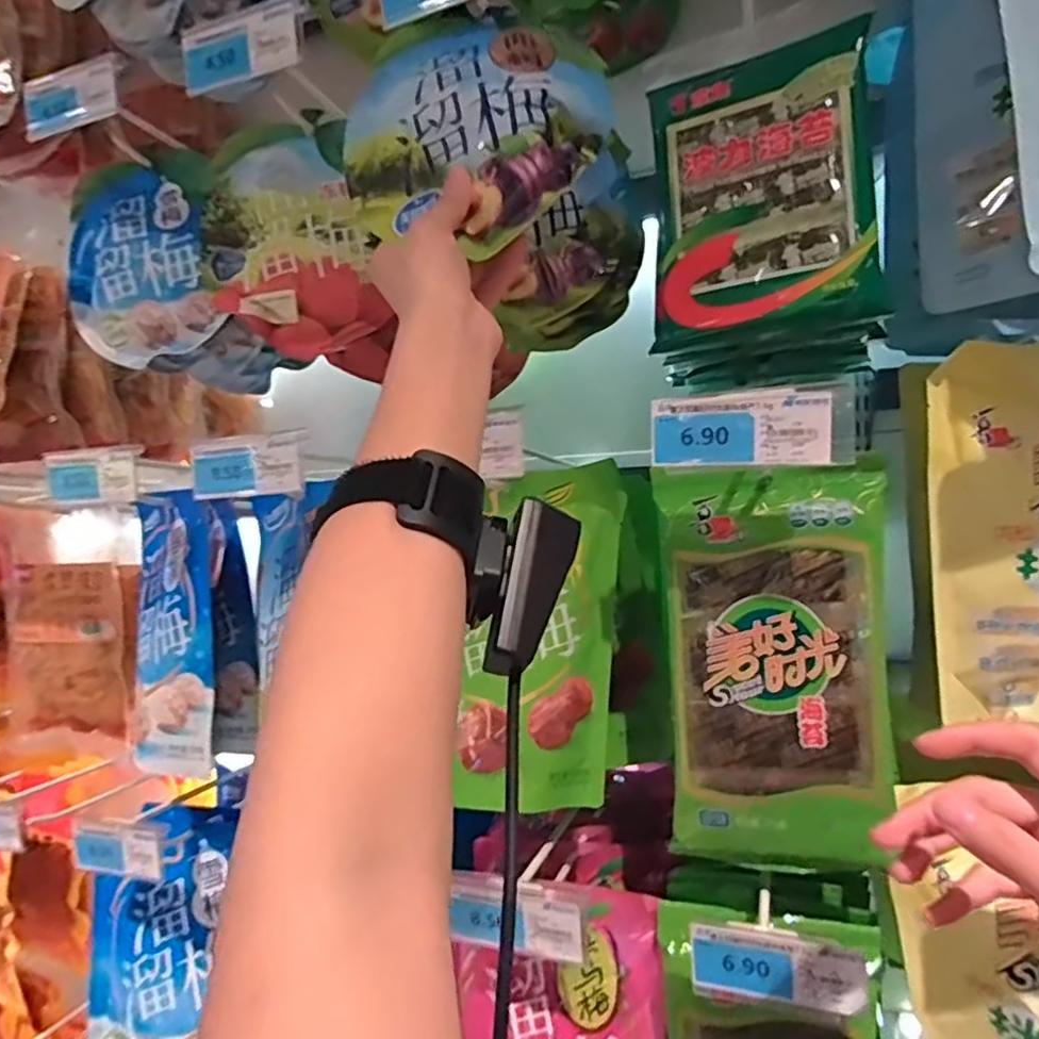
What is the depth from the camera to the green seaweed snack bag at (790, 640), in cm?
42.4
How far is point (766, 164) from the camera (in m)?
0.42
